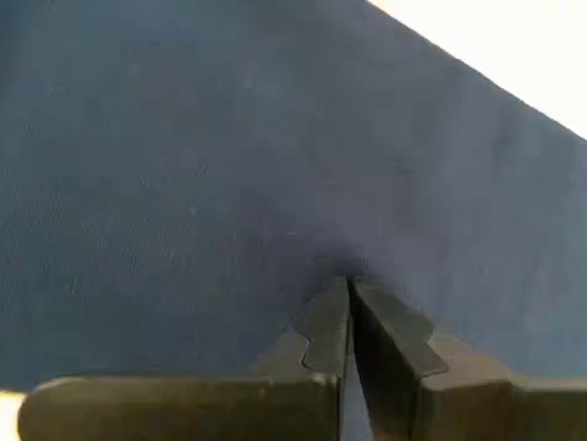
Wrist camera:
Question: How far off is the spot at pixel (270,108) from whoever took this picture? Answer in meters. Tell me briefly.
Answer: Looks like 0.099 m.

Question: How far off is the spot at pixel (311,109) from whoever took this picture? Answer in meters. Tell me briefly.
Answer: Looks like 0.102 m.

Question: How far off is the spot at pixel (459,168) from whoever took this picture? Answer in meters. Tell me briefly.
Answer: Looks like 0.119 m.

